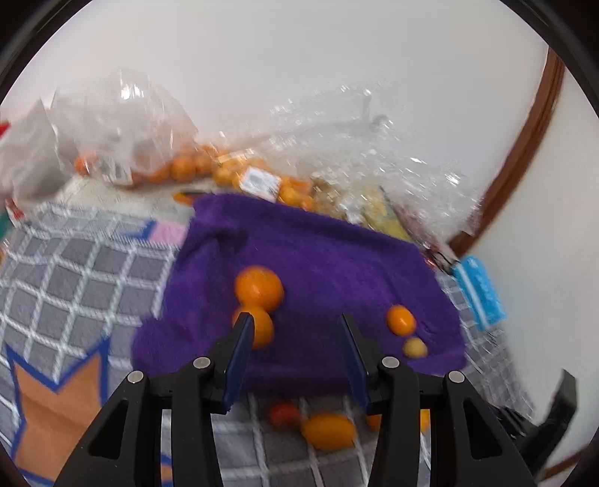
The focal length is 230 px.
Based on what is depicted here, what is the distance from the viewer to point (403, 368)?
0.229ft

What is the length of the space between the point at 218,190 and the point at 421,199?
0.345 metres

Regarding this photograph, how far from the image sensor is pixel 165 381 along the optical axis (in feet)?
0.214

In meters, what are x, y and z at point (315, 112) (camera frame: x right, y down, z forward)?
(0.030, -0.220, 0.292)

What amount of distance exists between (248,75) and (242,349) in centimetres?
38.3

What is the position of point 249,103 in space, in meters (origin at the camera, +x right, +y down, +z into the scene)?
(-0.075, -0.257, 0.310)

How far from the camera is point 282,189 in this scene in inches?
12.94

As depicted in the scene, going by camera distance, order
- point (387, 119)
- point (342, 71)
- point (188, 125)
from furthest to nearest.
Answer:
point (387, 119), point (342, 71), point (188, 125)

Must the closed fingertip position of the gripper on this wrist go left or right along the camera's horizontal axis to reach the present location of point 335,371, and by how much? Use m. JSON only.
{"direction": "right", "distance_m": 0.031}

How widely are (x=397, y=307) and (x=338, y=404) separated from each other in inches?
5.34

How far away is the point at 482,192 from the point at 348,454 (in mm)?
745

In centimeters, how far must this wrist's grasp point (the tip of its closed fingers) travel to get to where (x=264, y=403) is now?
8.1

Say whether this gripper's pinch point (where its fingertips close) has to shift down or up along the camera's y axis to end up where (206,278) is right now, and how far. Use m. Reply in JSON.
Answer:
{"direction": "up", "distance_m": 0.021}

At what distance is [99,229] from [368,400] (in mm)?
276

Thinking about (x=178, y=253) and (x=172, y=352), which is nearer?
(x=172, y=352)

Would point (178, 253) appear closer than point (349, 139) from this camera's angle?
Yes

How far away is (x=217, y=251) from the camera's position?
7.92 inches

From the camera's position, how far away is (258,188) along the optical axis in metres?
0.322

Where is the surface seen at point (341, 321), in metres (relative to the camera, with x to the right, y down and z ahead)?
(0.022, 0.029, 0.106)

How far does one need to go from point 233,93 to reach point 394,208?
340 millimetres

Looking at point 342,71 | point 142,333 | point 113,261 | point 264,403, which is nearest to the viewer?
point 142,333

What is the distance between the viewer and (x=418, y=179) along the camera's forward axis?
0.338 metres

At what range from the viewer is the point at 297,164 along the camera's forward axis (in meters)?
0.336

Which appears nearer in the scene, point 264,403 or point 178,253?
point 264,403

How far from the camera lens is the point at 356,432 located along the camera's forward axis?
0.155 m

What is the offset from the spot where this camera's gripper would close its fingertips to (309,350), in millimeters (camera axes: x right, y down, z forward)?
(13, 47, 67)

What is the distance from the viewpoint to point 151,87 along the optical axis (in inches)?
5.91
